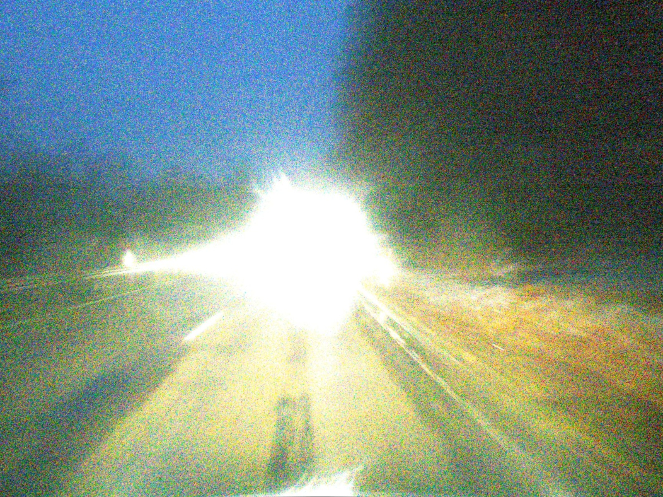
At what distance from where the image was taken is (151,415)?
6151mm

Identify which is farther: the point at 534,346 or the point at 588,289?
the point at 588,289

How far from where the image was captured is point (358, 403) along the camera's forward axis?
6.76m

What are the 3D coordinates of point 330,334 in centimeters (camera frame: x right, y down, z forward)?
(-1, 145, 1182)

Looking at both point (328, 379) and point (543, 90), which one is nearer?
point (328, 379)

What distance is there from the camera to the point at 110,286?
22.0 metres

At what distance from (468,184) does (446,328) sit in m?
19.4

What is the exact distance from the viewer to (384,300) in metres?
17.6

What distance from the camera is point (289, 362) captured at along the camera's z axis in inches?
355

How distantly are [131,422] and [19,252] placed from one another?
49.8 meters

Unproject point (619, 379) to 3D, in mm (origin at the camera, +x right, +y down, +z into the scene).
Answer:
(2815, 1222, 6610)

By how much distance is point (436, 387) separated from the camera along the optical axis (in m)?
7.50

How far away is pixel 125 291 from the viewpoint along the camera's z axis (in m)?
20.8

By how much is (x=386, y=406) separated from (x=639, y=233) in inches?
318

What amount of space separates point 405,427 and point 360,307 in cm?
1136

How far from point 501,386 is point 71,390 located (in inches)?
179

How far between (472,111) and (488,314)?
47.9 ft

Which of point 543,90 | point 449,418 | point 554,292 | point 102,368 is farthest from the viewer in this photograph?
point 543,90

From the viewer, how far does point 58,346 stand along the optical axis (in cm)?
1017

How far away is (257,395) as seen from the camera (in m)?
7.01

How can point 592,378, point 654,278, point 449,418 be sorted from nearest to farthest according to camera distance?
point 449,418 → point 592,378 → point 654,278

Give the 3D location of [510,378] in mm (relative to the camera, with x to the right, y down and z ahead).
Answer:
(1903, 1315, 7153)

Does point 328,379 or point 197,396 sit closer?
point 197,396
